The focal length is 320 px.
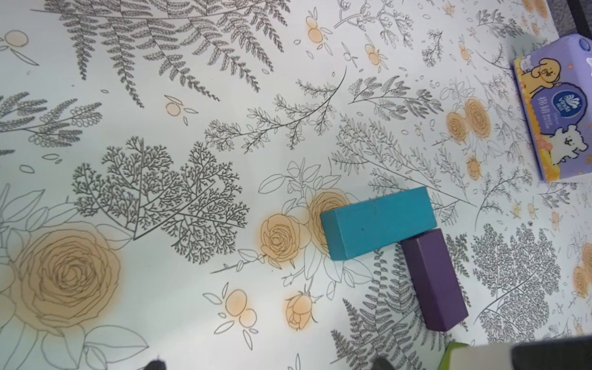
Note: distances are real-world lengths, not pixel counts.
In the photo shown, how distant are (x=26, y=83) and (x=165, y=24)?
0.08 m

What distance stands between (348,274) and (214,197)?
9.7 centimetres

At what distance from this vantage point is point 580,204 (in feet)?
1.36

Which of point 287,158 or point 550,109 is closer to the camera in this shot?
point 287,158

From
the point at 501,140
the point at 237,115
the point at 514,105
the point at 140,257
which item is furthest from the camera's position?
the point at 514,105

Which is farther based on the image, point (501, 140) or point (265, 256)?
point (501, 140)

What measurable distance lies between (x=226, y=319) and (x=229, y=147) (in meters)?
0.09

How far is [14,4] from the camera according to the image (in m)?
0.14

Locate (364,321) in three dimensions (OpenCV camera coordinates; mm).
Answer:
(41, 80, 204)

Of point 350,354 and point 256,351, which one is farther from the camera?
point 350,354

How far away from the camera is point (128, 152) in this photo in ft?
0.49

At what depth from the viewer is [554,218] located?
0.37m

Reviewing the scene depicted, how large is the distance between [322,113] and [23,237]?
18.1 cm

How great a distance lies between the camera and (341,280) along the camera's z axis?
202mm

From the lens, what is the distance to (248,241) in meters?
0.17

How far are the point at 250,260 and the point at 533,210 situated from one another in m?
0.32

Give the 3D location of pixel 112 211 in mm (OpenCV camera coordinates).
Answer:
(-86, 11, 140)

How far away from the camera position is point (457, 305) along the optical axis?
0.759 feet

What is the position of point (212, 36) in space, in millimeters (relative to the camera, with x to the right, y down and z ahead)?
(-51, -84, 192)

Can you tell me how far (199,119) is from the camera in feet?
0.57

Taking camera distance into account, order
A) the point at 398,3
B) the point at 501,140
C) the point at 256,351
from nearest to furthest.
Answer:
1. the point at 256,351
2. the point at 398,3
3. the point at 501,140

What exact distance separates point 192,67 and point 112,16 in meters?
0.05

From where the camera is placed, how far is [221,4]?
200 millimetres
